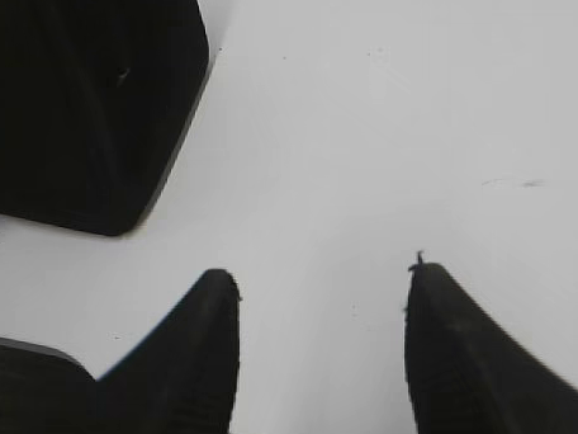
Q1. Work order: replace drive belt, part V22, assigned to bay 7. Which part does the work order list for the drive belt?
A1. V22

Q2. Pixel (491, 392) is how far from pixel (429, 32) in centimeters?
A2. 44.6

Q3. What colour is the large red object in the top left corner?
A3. Black

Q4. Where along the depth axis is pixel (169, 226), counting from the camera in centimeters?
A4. 40.1

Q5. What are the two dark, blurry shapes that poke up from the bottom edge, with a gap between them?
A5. The gripper's fingers

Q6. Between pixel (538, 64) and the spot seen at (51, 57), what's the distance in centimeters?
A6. 34.4

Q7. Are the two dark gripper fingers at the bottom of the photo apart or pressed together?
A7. Apart

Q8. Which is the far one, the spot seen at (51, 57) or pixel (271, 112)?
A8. pixel (271, 112)

